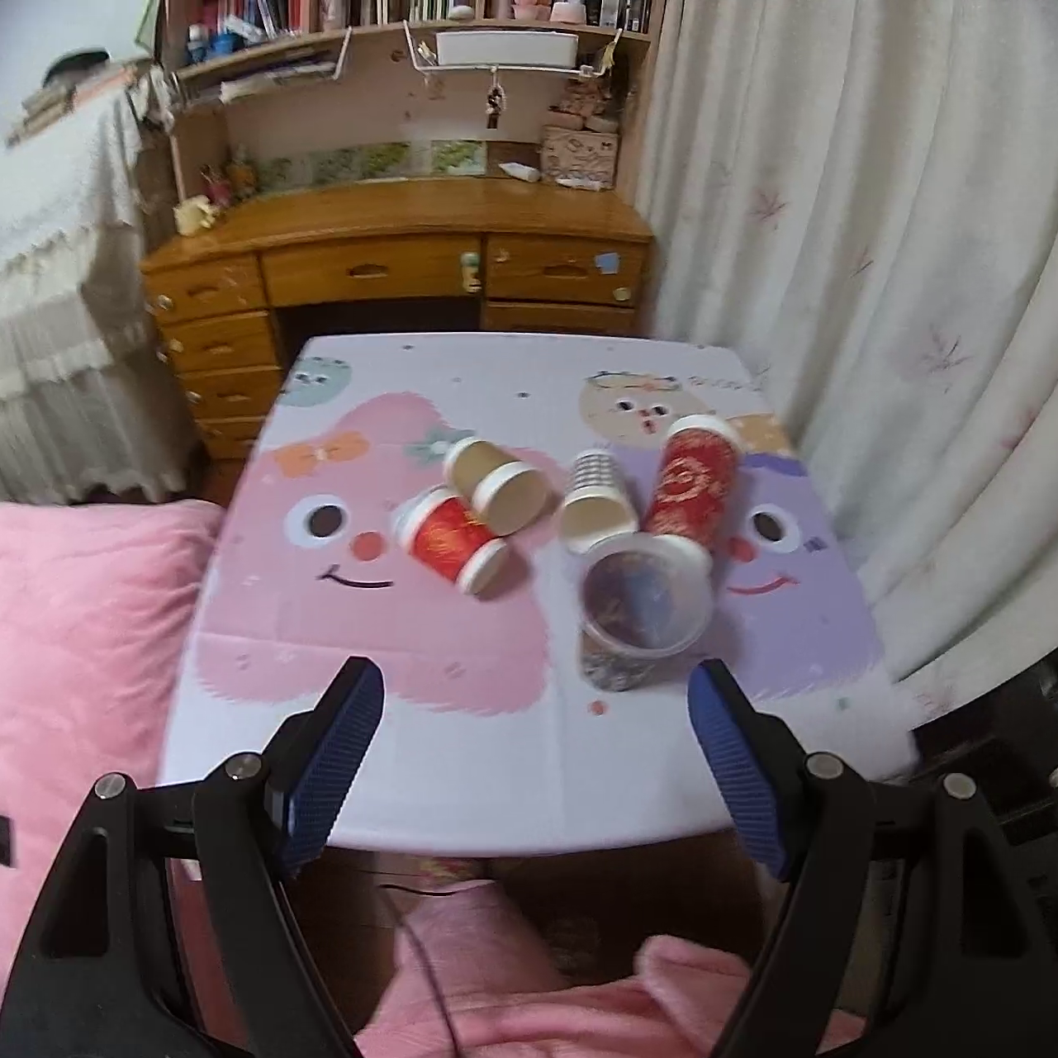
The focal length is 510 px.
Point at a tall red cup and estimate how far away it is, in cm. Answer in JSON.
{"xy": [700, 460], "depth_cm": 48.7}
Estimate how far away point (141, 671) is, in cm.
48.6
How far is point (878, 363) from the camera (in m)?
0.45
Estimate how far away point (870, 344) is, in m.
0.45
